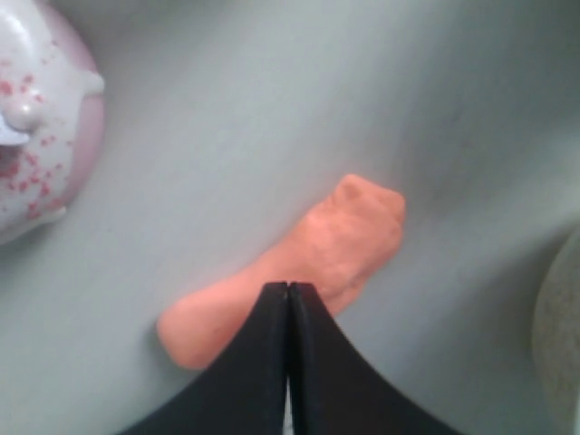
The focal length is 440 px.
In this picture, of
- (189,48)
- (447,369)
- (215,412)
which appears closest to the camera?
(215,412)

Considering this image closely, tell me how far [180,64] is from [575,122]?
127mm

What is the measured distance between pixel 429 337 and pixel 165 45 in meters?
0.129

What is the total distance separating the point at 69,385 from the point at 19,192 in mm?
83

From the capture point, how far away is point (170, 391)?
150 mm

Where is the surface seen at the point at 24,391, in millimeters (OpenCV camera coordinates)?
(-85, 62, 145)

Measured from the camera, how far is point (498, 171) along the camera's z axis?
148 mm

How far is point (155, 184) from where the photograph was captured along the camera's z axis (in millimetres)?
136

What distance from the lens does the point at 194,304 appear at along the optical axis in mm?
137

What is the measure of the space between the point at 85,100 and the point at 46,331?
81mm

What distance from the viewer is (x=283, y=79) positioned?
0.441 feet

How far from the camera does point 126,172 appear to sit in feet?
0.442

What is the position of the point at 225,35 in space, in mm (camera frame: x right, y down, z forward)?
(-18, -47, 130)

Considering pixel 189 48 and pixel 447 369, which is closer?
pixel 189 48

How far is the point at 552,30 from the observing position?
14.1 centimetres

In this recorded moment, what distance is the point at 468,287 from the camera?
15.5cm

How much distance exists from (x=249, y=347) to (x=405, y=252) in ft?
0.269

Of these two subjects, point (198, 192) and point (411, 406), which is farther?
point (198, 192)

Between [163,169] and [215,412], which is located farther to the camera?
[163,169]

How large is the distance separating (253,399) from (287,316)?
0.031 metres

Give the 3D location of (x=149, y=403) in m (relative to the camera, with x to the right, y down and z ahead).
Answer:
(-0.046, 0.069, 0.150)

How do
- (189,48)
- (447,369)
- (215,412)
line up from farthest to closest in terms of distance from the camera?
(447,369) → (189,48) → (215,412)

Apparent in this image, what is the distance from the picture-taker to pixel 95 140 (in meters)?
0.116
